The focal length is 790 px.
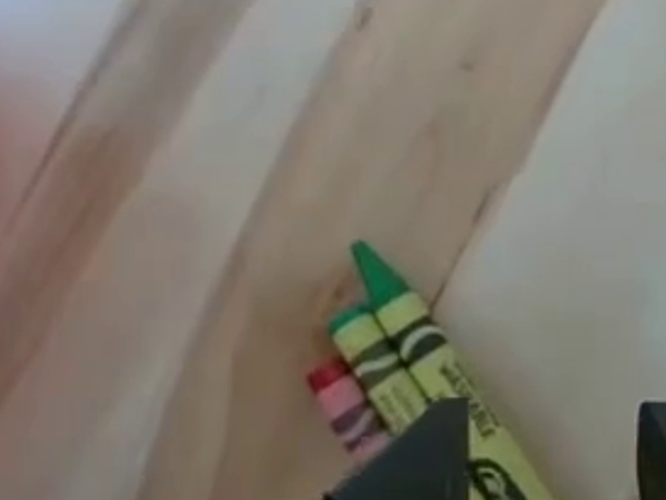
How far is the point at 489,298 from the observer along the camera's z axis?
13.9 cm

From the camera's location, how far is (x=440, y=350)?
0.135 metres

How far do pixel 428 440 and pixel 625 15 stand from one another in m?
0.092

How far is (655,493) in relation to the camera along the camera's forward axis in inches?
3.50

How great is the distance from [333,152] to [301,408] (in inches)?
1.88

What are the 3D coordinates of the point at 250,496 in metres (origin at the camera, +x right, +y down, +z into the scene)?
(-0.015, 0.045, 0.147)

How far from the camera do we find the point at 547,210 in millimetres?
138

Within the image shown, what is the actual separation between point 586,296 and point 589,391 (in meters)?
0.017

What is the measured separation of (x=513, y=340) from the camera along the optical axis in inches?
5.40

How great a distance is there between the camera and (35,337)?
0.164 metres

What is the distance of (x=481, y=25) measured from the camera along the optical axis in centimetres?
14.7

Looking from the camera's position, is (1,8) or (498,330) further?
(1,8)

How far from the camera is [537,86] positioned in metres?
0.142

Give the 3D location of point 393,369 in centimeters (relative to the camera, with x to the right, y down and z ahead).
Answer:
(1.1, 2.1, 13.7)

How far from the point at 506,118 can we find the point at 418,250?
1.14 inches

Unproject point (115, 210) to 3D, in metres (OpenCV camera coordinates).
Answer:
(-0.040, -0.007, 0.163)

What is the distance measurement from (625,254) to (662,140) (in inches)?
0.85

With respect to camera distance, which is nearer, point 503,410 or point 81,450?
point 503,410

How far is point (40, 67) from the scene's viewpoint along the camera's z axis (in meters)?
0.172

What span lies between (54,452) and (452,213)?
8.8cm
